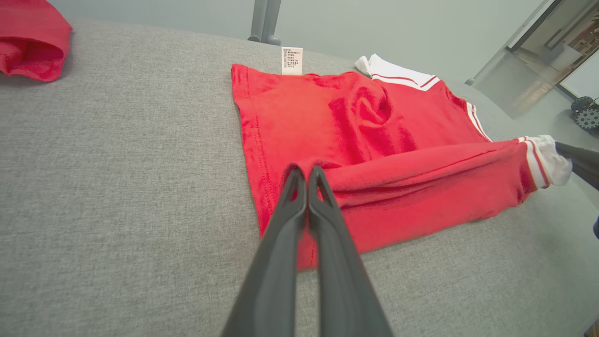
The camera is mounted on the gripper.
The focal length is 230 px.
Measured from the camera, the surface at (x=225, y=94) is 0.239 meters away.
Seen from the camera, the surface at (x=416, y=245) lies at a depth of 0.200 meters.
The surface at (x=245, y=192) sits 0.179 meters from the camera.
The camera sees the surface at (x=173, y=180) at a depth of 0.168 meters.
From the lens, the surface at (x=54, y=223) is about 0.130 meters away.
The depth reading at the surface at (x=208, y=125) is 0.208 meters.
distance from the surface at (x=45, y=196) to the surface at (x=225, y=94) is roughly 0.162 meters
